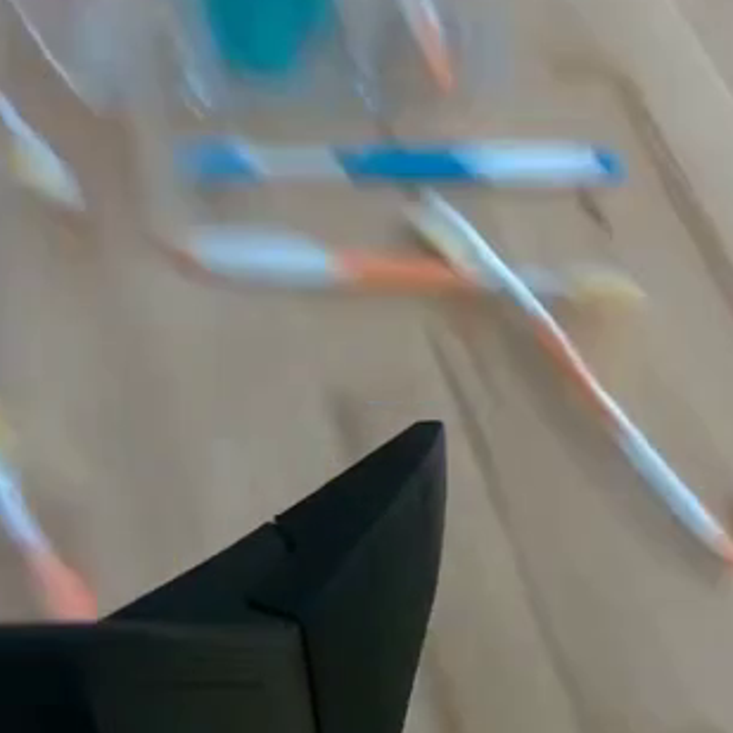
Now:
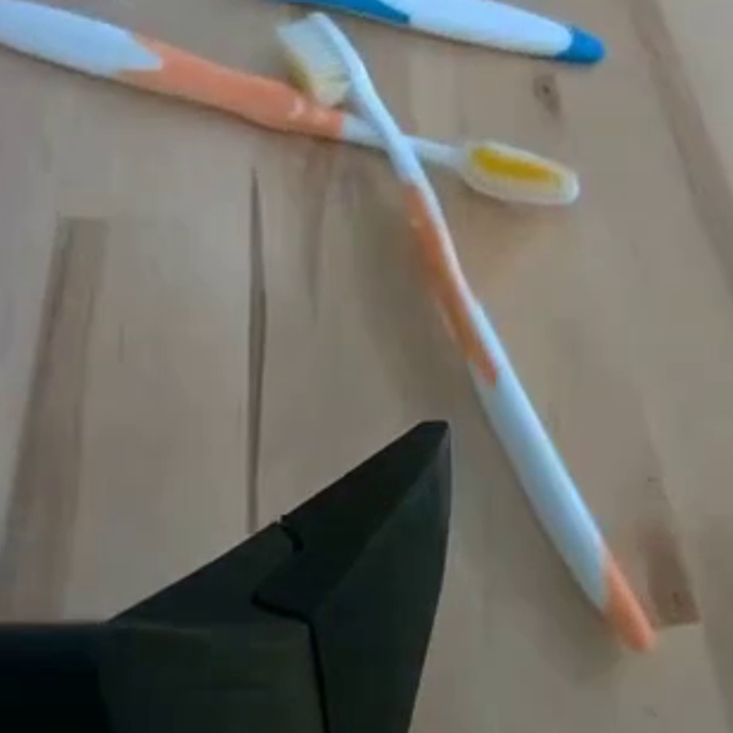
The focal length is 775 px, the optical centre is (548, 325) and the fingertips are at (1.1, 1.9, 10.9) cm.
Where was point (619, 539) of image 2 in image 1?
[714, 509]
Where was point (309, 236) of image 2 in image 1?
[479, 366]
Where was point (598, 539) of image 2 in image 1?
[704, 513]
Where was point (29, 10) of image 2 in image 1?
[249, 249]
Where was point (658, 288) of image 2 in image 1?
[701, 342]
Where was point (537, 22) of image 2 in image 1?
[572, 156]
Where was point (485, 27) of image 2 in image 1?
[540, 173]
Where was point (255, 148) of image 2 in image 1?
[422, 310]
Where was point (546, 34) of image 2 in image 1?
[582, 165]
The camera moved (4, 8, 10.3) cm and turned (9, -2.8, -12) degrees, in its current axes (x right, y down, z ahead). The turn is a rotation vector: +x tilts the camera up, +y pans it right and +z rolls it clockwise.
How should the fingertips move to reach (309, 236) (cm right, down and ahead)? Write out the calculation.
In image 1: (479, 366)
Lens distortion: small
Without the rotation = (479, 366) rotated by (-9, 2.8, 12) degrees = (496, 477)
Parallax in y = 477 − 236 = 241 px
Pixels from centre = 477 − 325 = 152 px
Depth = (focal length × move down − pixels from centre × move ahead) / parallax = (775 × 8 − 152 × 10.3) / 241 = (6200 − 1565.6) / 241 = 4634.4 / 241 = 19.2 cm
Right of the camera = (x − centre x) × depth / focal length = (309 − 548) × 19.2 / 775 = -5.9 cm
Down from the camera = (y − centre y) × depth / focal length = (236 − 325) × 19.2 / 775 = -2.2 cm
From the fingertips = (right, down, depth) − fingertips = (-5.9, -2.2, 19.2) − (1.1, 1.9, 10.9) = (-7.0, -4.1, 8.3) cm
Is that point where the fingertips would close? no
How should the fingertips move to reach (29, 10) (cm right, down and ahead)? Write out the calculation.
In image 1: (249, 249)
Lens distortion: small
Without the rotation = (249, 249) rotated by (-9, 2.8, 12) degrees = (303, 315)
Parallax in y = 315 − 10 = 305 px
Pixels from centre = 315 − 325 = -10 px
Depth = (focal length × move down − pixels from centre × move ahead) / parallax = (775 × 8 − (-10) × 10.3) / 305 = (6200 − (-103)) / 305 = 6303 / 305 = 20.7 cm
Right of the camera ≈ -14.1 cm
Down from the camera ≈ -8.5 cm
From the fingertips = (right, down, depth) − fingertips = (-14.1, -8.5, 20.7) − (1.1, 1.9, 10.9) = (-15.2, -10.4, 9.8) cm
Is that point where the fingertips would close? no
